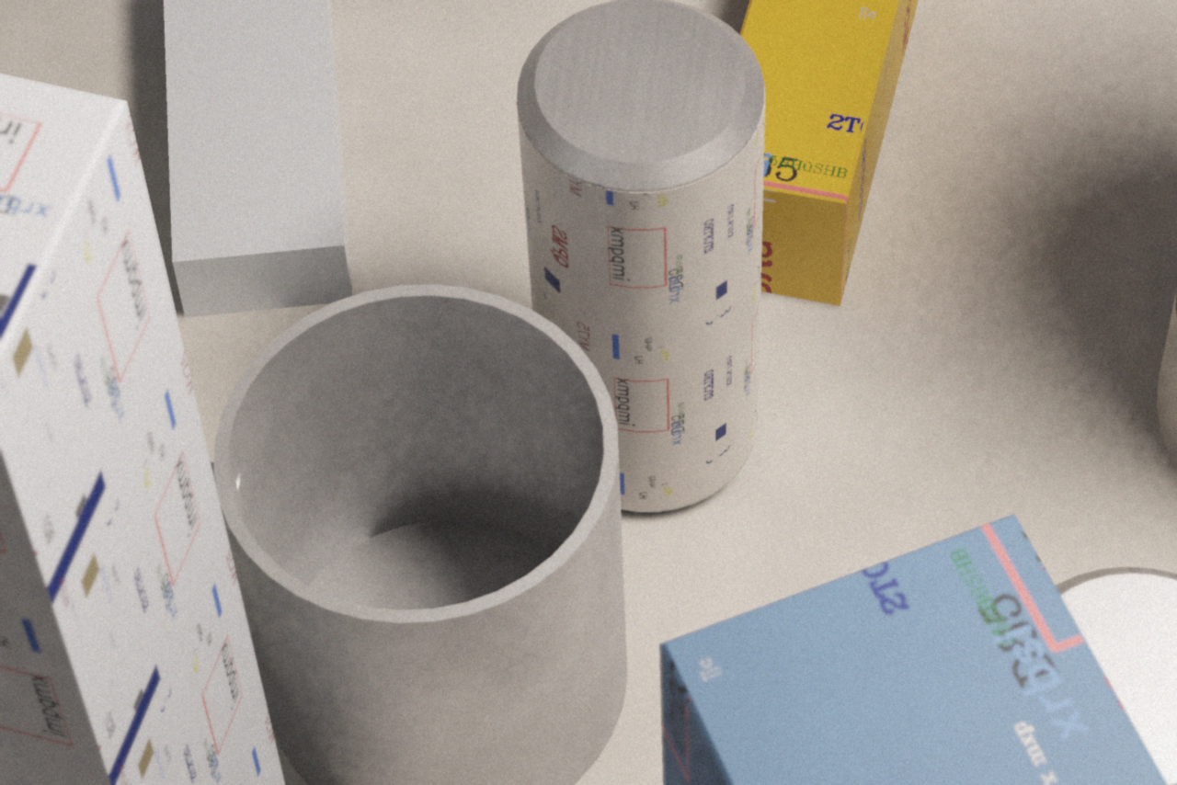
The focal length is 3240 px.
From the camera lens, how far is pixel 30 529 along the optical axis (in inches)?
19.53

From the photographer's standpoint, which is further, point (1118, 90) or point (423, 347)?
point (1118, 90)

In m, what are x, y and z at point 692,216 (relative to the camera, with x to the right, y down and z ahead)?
(0.022, -0.037, 0.688)

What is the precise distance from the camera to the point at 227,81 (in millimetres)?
836

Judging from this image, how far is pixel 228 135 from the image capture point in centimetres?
82.5

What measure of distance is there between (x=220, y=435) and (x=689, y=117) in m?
0.12

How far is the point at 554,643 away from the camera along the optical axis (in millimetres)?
688

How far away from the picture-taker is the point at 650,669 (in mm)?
761

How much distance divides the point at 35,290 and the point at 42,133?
0.094 feet

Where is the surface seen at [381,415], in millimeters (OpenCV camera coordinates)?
(-47, 5, 741)

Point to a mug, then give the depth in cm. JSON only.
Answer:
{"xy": [426, 511], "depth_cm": 77.7}

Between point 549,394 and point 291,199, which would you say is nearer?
point 549,394

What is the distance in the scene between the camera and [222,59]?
0.84 meters

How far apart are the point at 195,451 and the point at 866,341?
0.28 metres

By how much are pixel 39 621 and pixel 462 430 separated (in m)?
0.24

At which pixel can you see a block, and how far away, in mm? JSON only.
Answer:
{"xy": [255, 155], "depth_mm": 821}

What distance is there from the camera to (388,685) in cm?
68.2

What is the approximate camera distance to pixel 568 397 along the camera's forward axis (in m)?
0.71

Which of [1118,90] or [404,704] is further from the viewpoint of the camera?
[1118,90]
